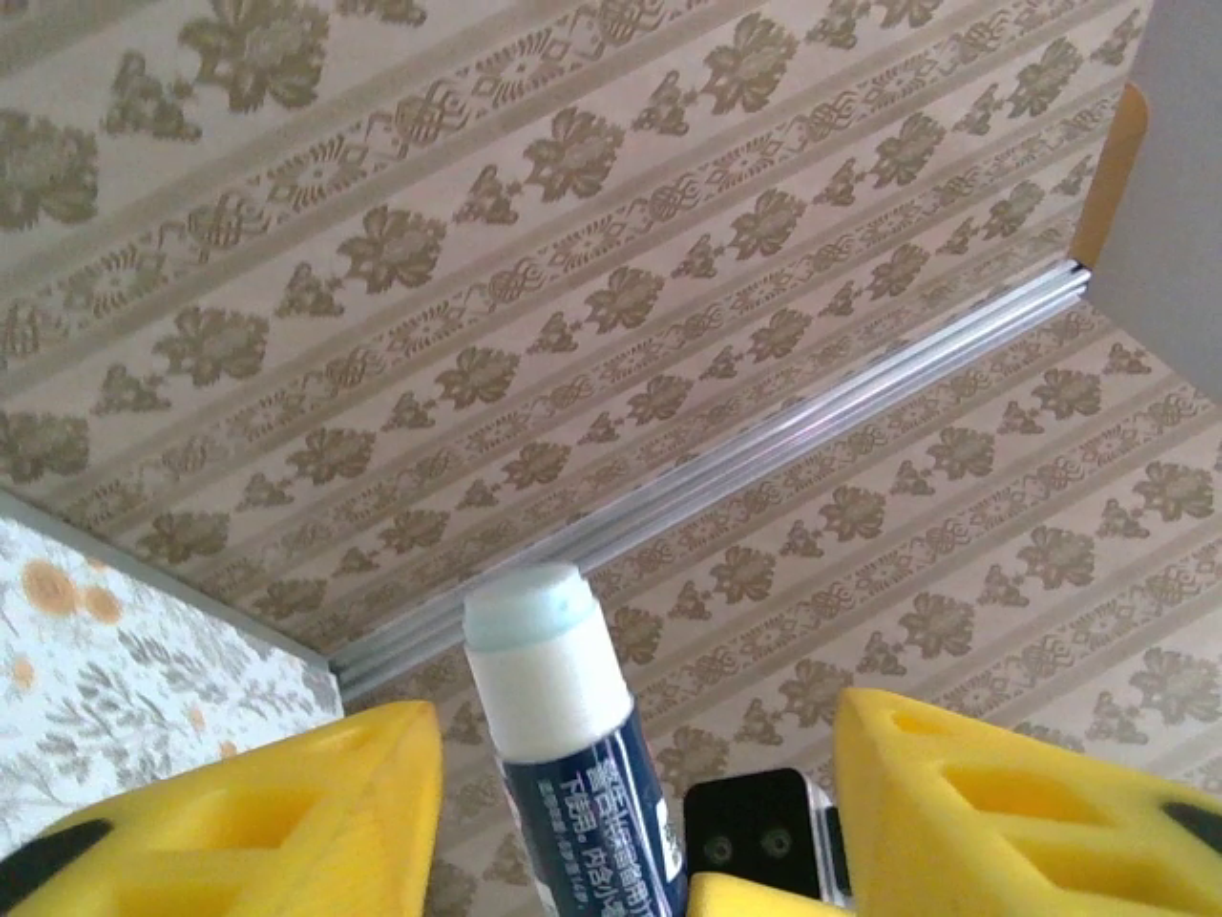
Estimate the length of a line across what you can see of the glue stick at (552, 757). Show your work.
Physical size ≈ 2.4 cm
Endpoints: (502, 773), (640, 730)
Size in the image = √((640 - 502)² + (773 - 730)²) = 145 px
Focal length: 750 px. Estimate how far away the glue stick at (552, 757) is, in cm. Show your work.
Distance from the camera = focal length × physical size / size in the image = 750 × 2.4 / 145 = 12.4 cm
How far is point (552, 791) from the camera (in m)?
0.119
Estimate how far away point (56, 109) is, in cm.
36.4
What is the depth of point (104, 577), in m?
0.519
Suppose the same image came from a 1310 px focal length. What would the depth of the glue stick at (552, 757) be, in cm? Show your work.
Distance from the camera = focal length × physical size / size in the image = 1310 × 2.4 / 145 = 21.7 cm
